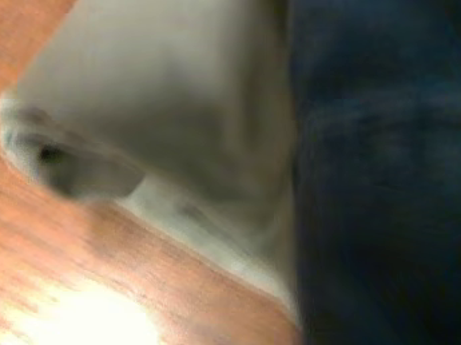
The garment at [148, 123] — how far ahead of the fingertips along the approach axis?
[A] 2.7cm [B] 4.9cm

B

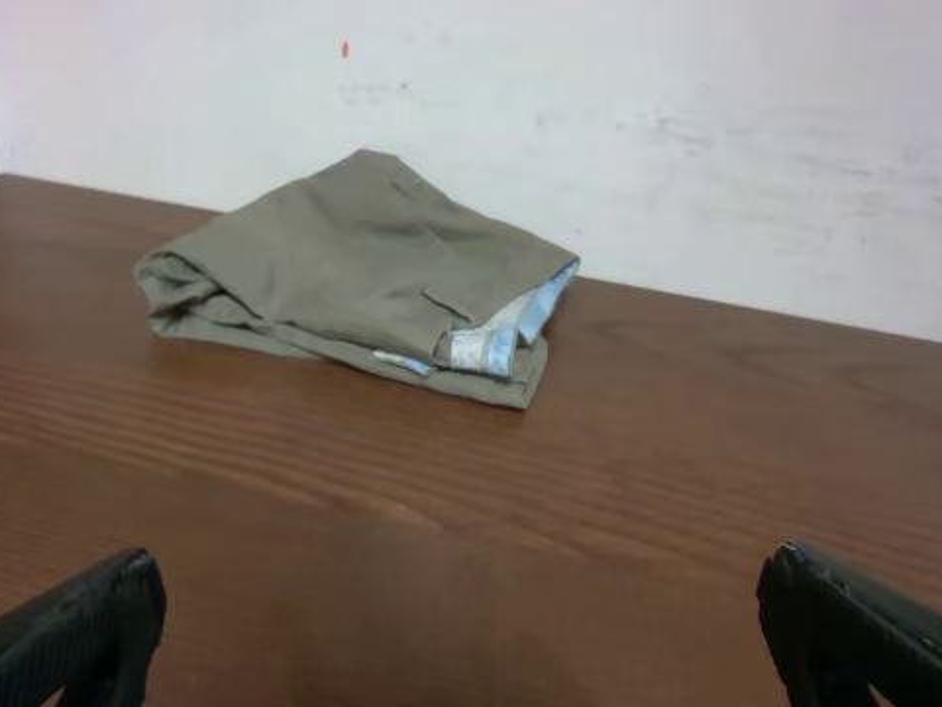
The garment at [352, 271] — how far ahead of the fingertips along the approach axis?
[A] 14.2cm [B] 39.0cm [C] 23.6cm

B

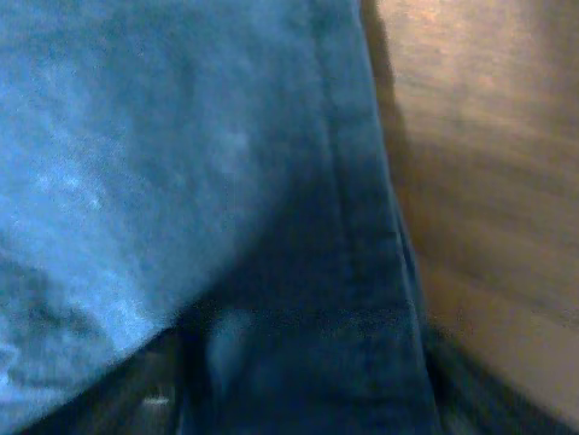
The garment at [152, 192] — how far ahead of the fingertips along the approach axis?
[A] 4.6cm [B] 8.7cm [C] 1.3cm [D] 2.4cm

D

